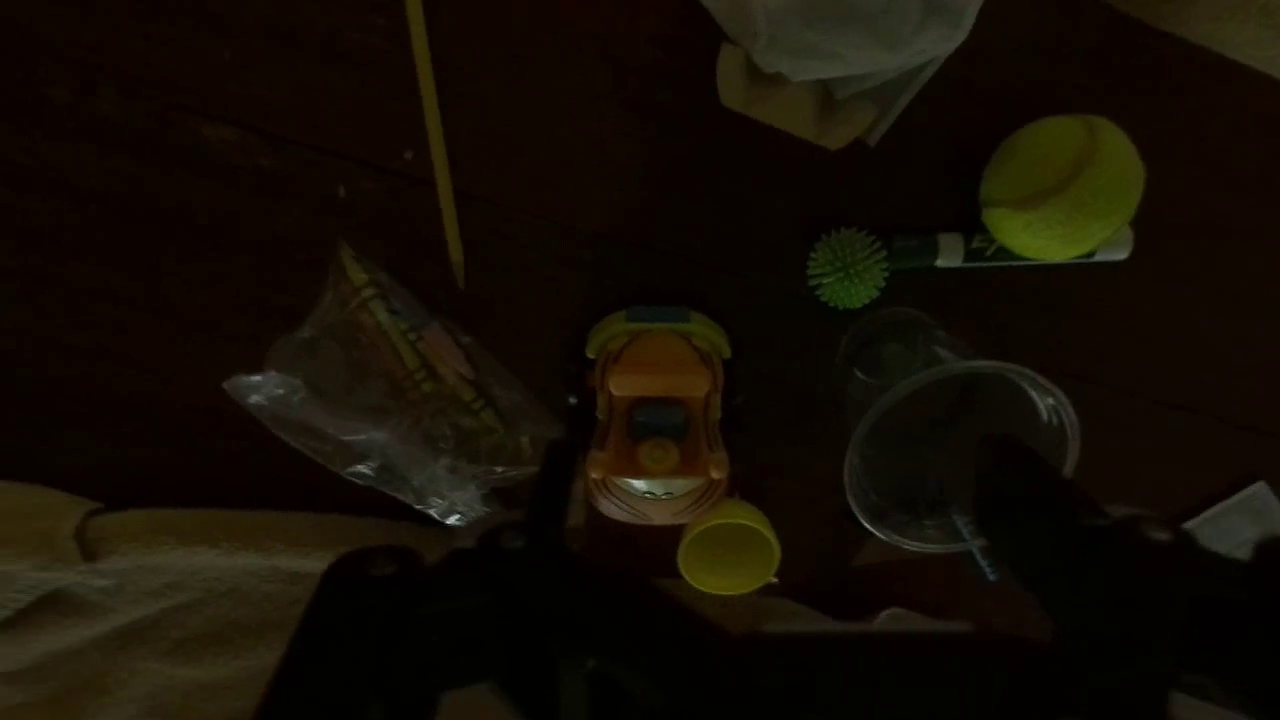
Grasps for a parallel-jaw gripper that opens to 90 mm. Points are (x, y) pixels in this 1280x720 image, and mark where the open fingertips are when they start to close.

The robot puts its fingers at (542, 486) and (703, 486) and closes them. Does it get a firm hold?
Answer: No

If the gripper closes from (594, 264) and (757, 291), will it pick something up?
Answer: No

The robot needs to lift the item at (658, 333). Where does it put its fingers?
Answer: [[579, 422], [734, 408]]

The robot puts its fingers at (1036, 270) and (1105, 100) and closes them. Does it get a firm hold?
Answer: Yes

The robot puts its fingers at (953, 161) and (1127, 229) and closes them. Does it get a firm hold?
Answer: Yes

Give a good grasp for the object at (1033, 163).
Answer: [[964, 138], [1140, 213]]

